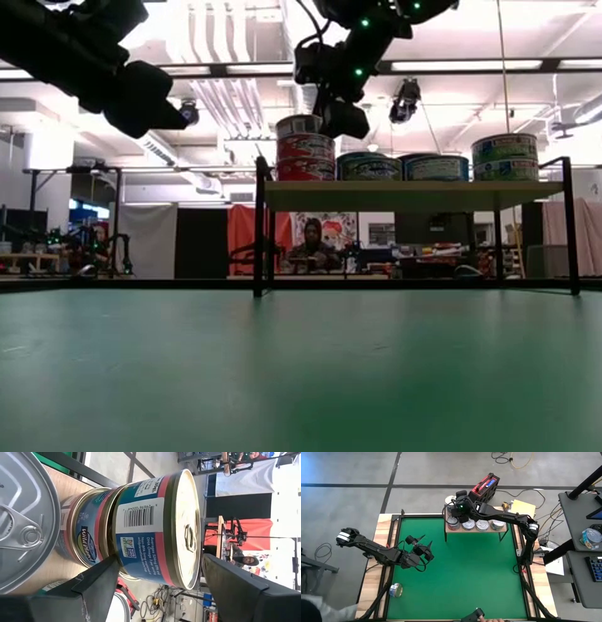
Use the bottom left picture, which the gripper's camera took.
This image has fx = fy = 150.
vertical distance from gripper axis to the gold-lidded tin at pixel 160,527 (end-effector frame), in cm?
3.0cm up
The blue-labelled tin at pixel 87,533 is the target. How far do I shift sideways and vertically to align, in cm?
5.6cm to the left, 1.8cm up
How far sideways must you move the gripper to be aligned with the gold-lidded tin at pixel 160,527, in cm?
0.4cm to the left
